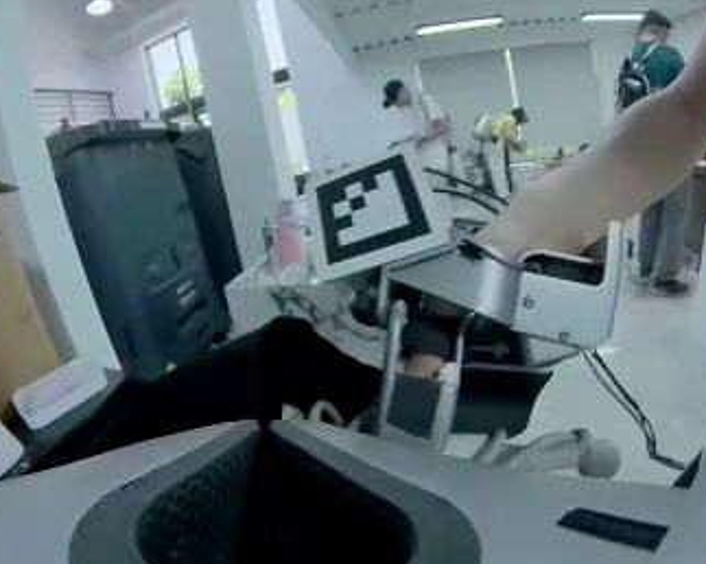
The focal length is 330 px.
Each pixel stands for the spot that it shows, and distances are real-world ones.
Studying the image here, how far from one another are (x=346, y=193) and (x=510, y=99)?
18.458ft

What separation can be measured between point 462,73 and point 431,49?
576mm

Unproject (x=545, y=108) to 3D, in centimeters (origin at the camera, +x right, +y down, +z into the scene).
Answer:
(300.7, -248.6, 452.8)

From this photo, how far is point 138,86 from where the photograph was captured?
3806 millimetres

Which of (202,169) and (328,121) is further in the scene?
(328,121)

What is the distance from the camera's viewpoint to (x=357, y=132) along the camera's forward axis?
4489 millimetres

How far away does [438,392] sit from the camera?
0.463 feet

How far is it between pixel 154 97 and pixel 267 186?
4474 millimetres

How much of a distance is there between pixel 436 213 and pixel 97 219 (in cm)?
95.9

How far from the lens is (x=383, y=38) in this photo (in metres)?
4.091

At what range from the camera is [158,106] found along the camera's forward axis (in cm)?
400.0

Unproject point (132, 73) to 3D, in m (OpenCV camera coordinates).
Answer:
(-3.216, -3.270, 3.726)

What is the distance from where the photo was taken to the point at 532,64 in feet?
14.010

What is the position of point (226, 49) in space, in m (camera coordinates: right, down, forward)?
(-0.436, -0.895, 1.018)

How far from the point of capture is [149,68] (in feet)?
12.360

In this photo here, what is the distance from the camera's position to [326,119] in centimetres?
440.8

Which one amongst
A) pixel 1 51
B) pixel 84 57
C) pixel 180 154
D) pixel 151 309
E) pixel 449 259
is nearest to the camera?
pixel 449 259

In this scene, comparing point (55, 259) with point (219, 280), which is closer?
point (55, 259)

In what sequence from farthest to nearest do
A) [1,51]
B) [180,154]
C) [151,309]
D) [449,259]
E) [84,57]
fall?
[84,57] → [180,154] → [151,309] → [1,51] → [449,259]

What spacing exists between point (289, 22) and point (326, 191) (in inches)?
205.29

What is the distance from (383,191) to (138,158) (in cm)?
103.9

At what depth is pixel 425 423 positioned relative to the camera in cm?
14.0

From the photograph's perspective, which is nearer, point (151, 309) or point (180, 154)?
point (151, 309)
